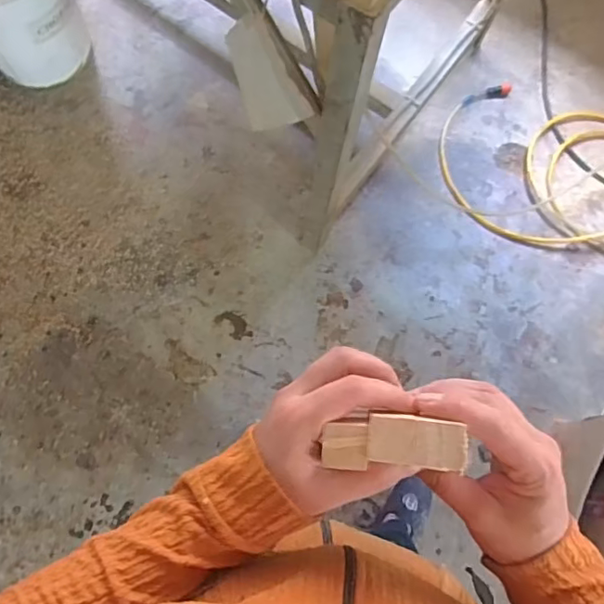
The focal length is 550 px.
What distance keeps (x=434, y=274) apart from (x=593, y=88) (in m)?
0.74

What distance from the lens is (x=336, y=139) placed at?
35.90 inches

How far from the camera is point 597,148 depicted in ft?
5.04

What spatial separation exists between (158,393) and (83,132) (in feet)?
2.53

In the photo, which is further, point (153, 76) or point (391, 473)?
point (153, 76)

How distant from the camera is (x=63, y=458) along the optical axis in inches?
49.18

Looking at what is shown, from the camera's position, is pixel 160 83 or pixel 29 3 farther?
pixel 160 83

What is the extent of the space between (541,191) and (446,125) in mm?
313

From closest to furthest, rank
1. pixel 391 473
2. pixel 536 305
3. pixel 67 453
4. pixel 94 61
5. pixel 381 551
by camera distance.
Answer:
pixel 391 473 < pixel 381 551 < pixel 67 453 < pixel 536 305 < pixel 94 61

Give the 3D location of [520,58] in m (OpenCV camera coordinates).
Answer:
(0.623, -0.695, 1.612)

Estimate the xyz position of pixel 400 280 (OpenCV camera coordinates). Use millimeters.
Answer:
(251, -55, 1432)

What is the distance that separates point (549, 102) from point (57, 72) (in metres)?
1.36

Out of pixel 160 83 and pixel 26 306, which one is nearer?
pixel 26 306

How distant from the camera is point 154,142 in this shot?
1530 millimetres

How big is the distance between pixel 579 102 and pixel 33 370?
162.5cm

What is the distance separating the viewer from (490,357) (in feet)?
4.54

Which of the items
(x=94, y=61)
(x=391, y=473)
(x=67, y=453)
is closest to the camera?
(x=391, y=473)

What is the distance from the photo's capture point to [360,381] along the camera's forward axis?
0.31 m

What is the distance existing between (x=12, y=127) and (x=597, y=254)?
1612 mm

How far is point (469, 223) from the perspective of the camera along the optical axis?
1.48 m

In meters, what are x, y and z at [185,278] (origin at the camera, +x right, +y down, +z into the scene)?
(-0.302, -0.059, 1.404)

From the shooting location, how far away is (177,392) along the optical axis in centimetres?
130.4

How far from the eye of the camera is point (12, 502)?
1208 mm
